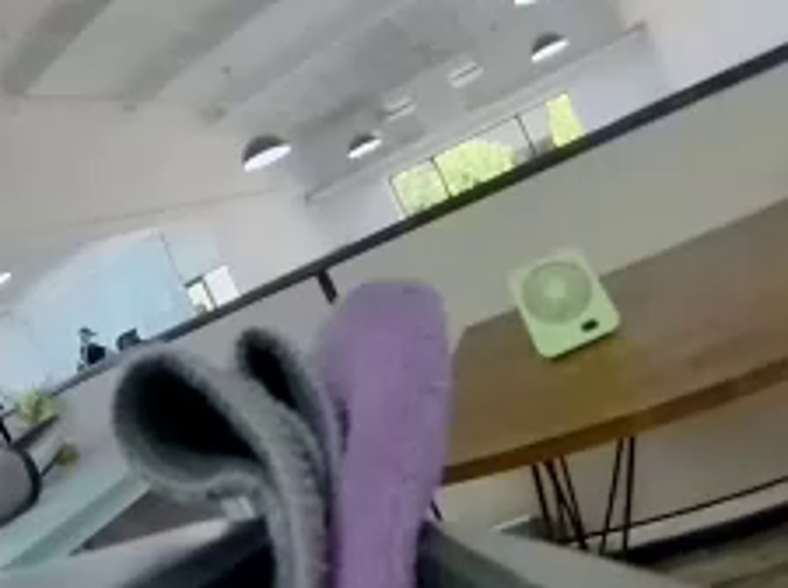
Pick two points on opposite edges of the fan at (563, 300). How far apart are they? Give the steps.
Physical size ≈ 13.4 cm
Edges: (523, 319), (599, 284)
Apparent size = √((599 - 523)² + (319 - 284)²) = 84 px
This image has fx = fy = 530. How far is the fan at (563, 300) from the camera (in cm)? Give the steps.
Distance = focal length × physical size / apparent size = 530 × 13.4 / 84 = 84.5 cm
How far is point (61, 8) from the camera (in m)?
3.775
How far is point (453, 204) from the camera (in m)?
1.162
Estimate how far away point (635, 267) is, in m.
0.994
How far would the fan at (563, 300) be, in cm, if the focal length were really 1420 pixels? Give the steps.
Distance = focal length × physical size / apparent size = 1420 × 13.4 / 84 = 226.5 cm
